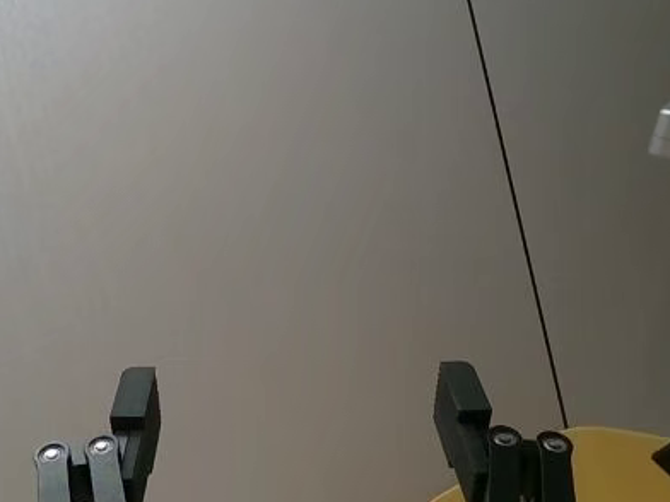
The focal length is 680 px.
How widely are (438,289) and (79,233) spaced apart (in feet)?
0.954

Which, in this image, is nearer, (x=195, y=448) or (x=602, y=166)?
(x=195, y=448)

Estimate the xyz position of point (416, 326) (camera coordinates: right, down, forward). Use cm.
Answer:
(6.4, 6.2, 55.2)

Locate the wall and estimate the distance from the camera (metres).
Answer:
(299,405), 0.494 metres

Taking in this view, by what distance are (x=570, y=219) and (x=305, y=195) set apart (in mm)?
278

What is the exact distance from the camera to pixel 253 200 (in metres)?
0.483

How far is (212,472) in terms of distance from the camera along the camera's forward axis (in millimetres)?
457

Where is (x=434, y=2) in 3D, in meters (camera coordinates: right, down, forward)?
(0.082, -0.208, 0.574)

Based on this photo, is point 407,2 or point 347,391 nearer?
point 347,391

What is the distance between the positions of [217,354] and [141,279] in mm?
76

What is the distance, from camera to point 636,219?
69.2 centimetres

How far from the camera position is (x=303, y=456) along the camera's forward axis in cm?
49.4

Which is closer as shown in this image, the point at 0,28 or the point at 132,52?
the point at 0,28

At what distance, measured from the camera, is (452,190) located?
0.576m

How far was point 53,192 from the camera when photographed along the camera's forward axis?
1.349 ft

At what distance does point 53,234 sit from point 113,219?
0.129ft

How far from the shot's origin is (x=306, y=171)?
50.6 cm

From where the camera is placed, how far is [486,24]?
0.602 m
